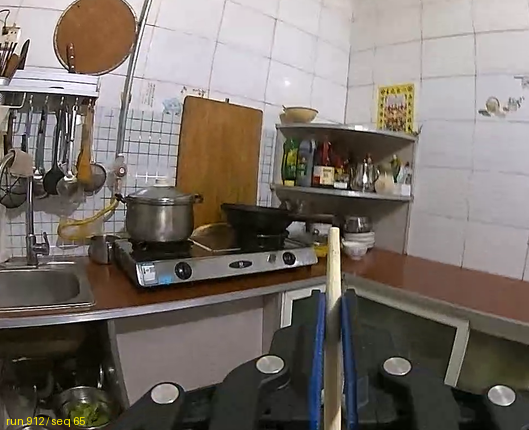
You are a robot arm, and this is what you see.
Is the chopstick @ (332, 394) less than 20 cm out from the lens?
yes
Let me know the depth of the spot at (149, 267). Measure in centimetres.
about 92 cm
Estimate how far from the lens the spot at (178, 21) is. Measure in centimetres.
about 132 cm
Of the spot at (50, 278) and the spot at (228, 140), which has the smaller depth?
the spot at (50, 278)
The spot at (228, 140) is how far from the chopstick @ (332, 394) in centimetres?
about 153 cm
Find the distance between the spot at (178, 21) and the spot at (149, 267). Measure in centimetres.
about 108 cm
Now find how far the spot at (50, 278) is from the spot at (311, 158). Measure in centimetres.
about 130 cm
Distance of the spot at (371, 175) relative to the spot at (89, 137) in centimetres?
about 129 cm
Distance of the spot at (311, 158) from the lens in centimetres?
about 168 cm
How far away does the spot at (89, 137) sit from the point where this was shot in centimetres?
about 116 cm
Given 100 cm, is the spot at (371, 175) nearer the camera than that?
no
